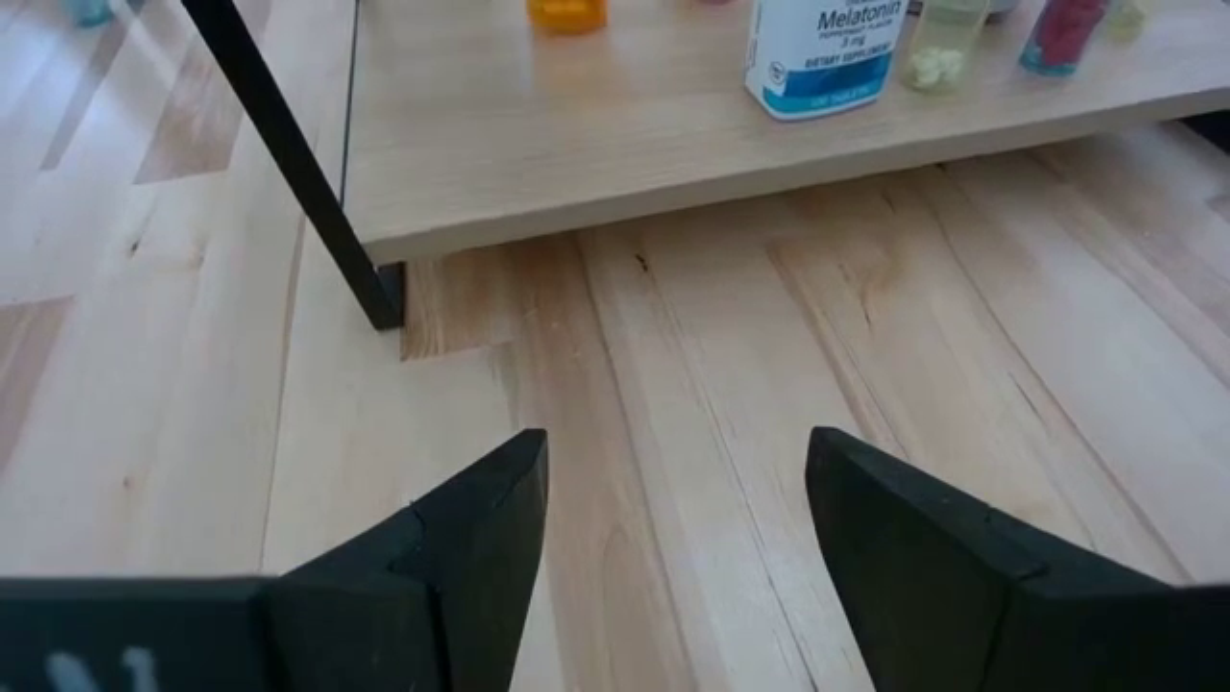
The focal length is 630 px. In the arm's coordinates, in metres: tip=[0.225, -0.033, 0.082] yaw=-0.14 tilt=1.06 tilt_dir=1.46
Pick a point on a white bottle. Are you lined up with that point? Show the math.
White bottle: pixel (821, 41)
Going straight down, the gripper lands at: (685, 622)
Gap right in the image ≈ 0.056 m
Gap up in the image ≈ 0.164 m
Image right, in the arm's axes = (cos(yaw), sin(yaw)) = (cos(-0.14), sin(-0.14)) = (0.990, -0.140)
Image up, in the arm's axes = (-sin(yaw), cos(yaw)) = (0.140, 0.990)
Move = gap right · image right + gap up · image up = 0.056 · (0.990, -0.140) + 0.164 · (0.140, 0.990) = (0.078, 0.155) m
Goal = tip + move = (0.225, -0.033) + (0.078, 0.155) = (0.303, 0.122) m
Length of the move = √(0.078² + 0.155²) = 0.174 m
Lined up (within 0.02 m)? 0.174 ≥ 0.02, so no
